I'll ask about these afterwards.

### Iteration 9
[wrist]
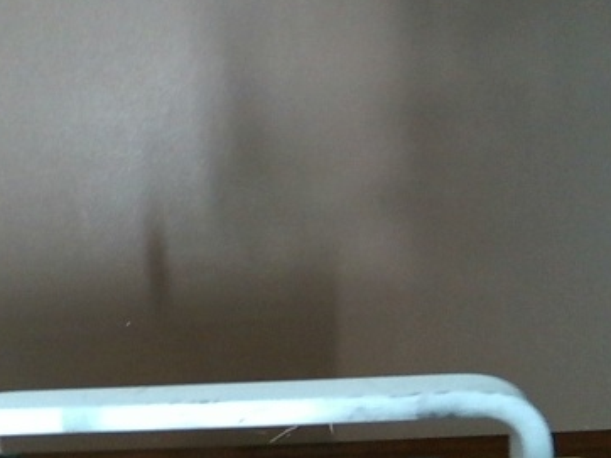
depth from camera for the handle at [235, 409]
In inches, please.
That's 6.6 inches.

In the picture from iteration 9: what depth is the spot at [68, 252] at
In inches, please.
Estimated at 12.0 inches.

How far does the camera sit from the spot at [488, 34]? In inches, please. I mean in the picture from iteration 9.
11.2 inches or so.


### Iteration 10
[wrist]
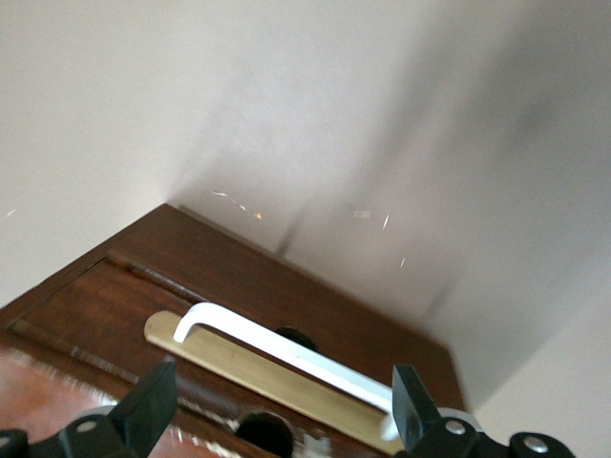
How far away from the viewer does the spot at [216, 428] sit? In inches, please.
Its depth is about 8.1 inches.

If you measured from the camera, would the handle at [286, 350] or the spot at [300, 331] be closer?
Closer: the handle at [286, 350]

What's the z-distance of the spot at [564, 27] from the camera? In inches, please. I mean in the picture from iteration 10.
Close to 10.9 inches.

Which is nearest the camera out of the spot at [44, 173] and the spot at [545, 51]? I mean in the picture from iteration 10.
The spot at [545, 51] is closest.

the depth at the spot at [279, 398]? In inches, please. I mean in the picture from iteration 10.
It's 9.3 inches away.

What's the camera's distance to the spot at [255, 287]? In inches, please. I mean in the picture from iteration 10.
Somewhere near 12.8 inches.

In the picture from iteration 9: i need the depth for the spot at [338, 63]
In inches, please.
It's roughly 11.3 inches from the lens.

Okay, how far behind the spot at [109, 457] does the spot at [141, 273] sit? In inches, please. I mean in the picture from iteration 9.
The gap is 3.7 inches.

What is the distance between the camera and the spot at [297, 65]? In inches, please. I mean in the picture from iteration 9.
I'd say 11.3 inches.

